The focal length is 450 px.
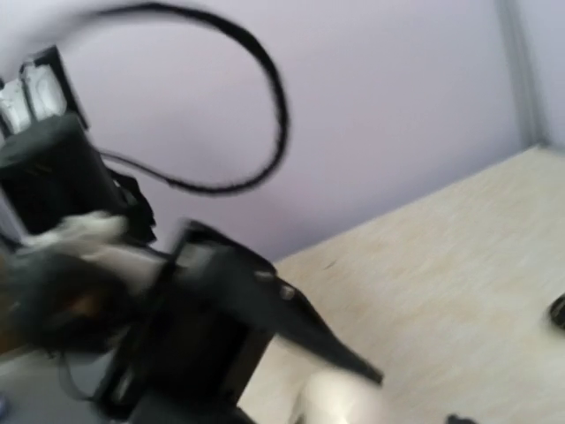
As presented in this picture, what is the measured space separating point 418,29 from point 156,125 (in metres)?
0.494

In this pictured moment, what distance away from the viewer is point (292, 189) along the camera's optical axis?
820mm

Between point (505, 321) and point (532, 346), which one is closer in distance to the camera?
point (532, 346)

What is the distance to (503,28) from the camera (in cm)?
78.2

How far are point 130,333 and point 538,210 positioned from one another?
2.109 ft

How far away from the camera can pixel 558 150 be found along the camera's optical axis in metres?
0.816

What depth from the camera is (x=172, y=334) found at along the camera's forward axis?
0.178 metres

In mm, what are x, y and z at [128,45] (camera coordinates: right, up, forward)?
(-241, 269, 682)

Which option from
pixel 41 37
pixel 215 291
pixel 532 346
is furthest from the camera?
pixel 41 37

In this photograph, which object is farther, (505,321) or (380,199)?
(380,199)

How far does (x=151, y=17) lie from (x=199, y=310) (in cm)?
62.6

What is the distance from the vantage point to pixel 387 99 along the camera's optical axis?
0.794 meters

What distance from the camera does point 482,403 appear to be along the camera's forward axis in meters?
0.392

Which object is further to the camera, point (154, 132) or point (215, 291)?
point (154, 132)

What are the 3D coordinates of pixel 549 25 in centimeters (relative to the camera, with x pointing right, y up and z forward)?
(48.3, 33.3, 69.5)

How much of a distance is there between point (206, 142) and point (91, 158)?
0.547 m

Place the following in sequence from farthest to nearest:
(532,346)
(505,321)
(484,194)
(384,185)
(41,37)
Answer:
(384,185) > (484,194) > (41,37) > (505,321) > (532,346)

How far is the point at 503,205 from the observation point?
2.244 ft

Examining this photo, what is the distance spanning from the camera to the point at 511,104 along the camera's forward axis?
845 mm

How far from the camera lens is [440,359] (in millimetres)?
465

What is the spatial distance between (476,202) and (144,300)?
26.11 inches

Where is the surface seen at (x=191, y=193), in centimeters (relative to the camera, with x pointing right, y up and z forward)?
(-15.4, 3.2, 78.9)

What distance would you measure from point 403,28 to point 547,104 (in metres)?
0.333
